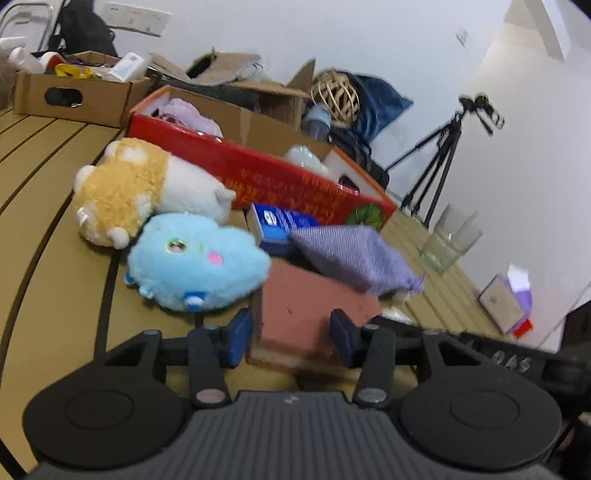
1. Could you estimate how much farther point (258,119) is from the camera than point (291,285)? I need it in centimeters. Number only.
25.6
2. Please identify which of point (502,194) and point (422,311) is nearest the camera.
point (422,311)
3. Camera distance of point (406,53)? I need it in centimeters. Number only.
91.0
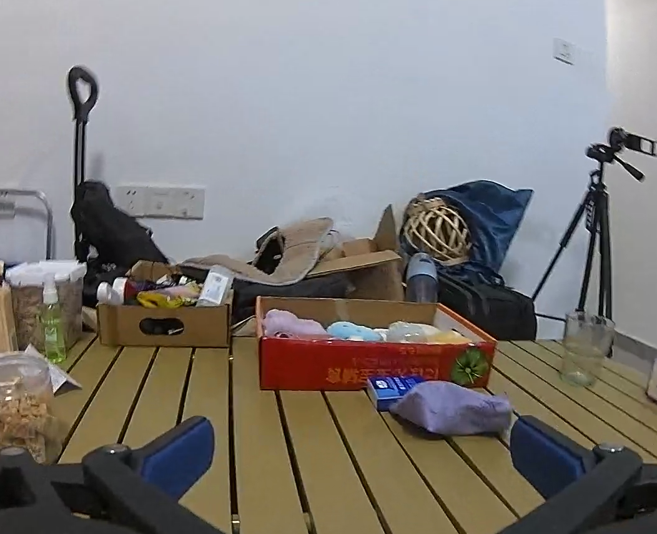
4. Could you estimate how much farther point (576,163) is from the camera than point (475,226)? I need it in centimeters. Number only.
26.6
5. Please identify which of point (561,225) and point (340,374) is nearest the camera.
point (340,374)
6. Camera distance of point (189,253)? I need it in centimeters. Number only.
130.0
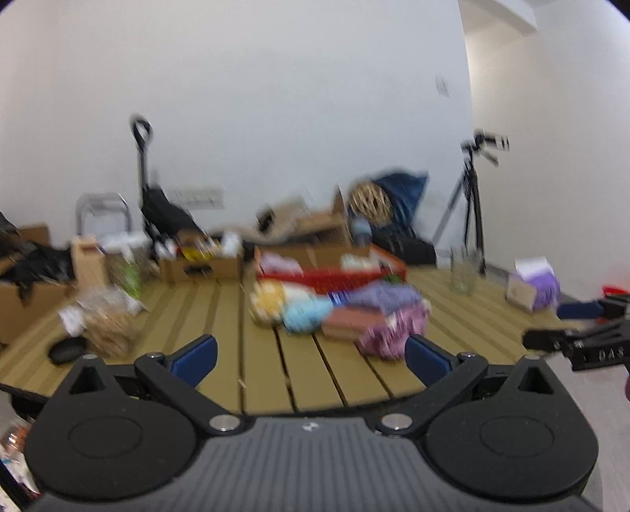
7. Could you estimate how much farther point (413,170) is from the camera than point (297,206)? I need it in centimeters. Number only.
35.2
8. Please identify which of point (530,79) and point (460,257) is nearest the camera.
point (460,257)
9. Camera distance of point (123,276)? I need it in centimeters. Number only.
59.8
